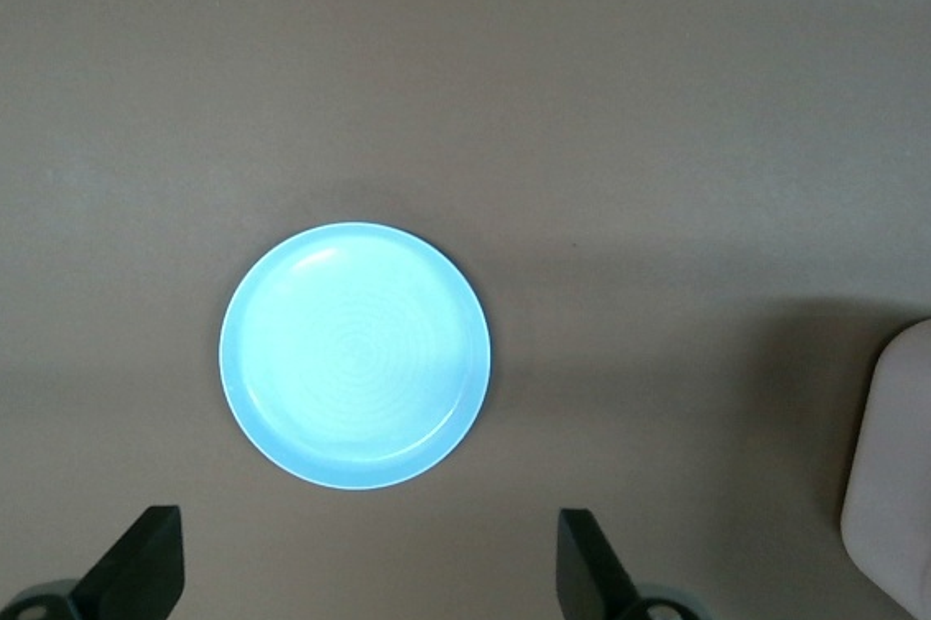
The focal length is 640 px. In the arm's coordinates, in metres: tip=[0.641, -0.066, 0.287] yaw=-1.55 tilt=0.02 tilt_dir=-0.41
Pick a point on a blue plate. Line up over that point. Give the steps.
Blue plate: pixel (356, 357)
Going straight down, the gripper lands at: (392, 364)
Offset right in the image ≈ -0.026 m
Offset up in the image ≈ 0.005 m
Image right, in the arm's axes = (cos(yaw), sin(yaw)) = (cos(-1.55), sin(-1.55)) = (0.021, -1.000)
Image up, in the arm's axes = (-sin(yaw), cos(yaw)) = (1.000, 0.021)
Move = offset right × image right + offset up × image up = -0.026 × (0.021, -1.000) + 0.005 × (1.000, 0.021) = (0.004, 0.026) m
Target = tip + move = (0.641, -0.066) + (0.004, 0.026) = (0.645, -0.040) m
Distance to move = √(0.004² + 0.026²) = 0.026 m
Lined up before moving (within 0.02 m)? 0.026 ≥ 0.02, so no
